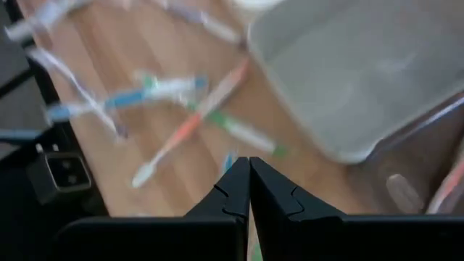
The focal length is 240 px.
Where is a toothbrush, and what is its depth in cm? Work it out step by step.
Pixel: (220, 94)
Endpoints: (132, 184), (247, 65)
Size in pixels = sqrt((247 - 132)^2 + (184 - 65)^2) = 165 px
Real size: about 18.9 cm
Depth = focal length * real size / size in pixels = 240 * 18.9 / 165 = 27.5 cm
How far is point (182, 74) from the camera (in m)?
0.28
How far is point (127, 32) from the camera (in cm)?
30.6
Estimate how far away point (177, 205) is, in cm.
25.9
